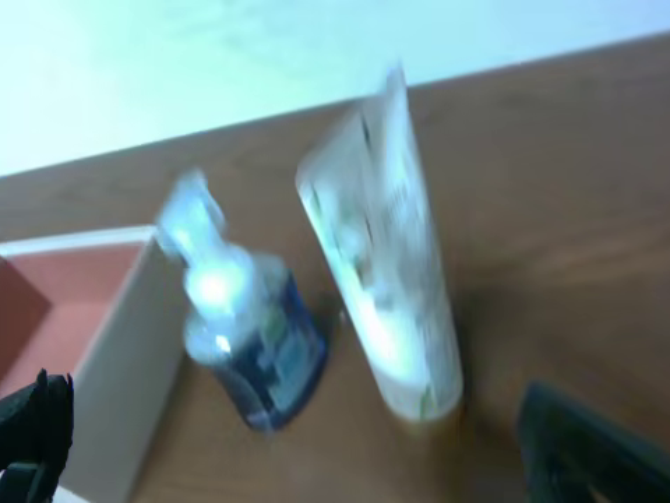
point (231, 122) depth value:
0.660 metres
depth to point (295, 129):
0.597 metres
camera depth of point (77, 165):
0.704 metres
distance camera to point (451, 452):
0.275 metres
greater camera distance (point (507, 315), point (628, 151)):
point (628, 151)
point (62, 389) depth (from camera):
0.087 metres
